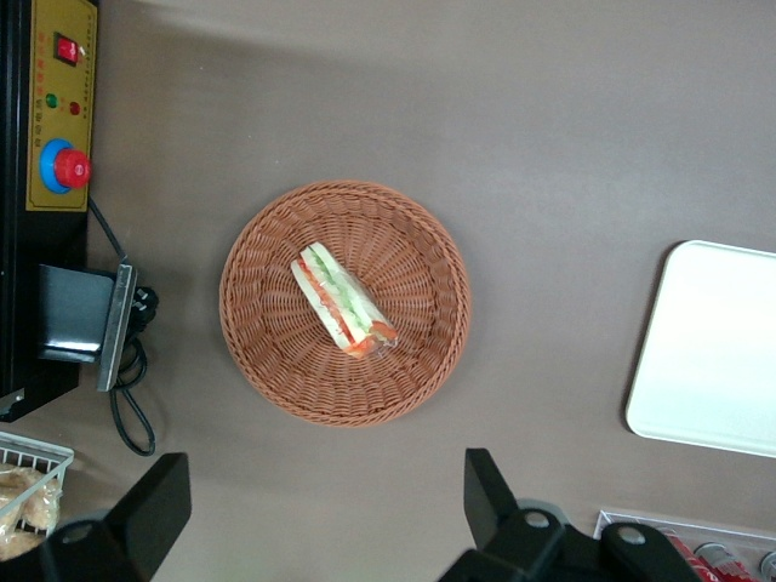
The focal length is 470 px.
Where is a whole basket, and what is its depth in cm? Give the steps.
Location: (262, 353)
Edge pixels: (220, 303), (469, 303)
Size in the image = 469 - 220 = 249 px
Actual size ≈ 29.2 cm
Depth = focal length · actual size / size in the image = 470 · 29.2 / 249 = 55.1 cm
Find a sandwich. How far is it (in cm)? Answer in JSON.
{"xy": [342, 301], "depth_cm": 49.6}
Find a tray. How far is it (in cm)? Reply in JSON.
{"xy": [709, 363], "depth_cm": 61.6}
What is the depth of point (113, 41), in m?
0.556
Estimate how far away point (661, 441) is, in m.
0.638
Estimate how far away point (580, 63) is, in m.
0.558
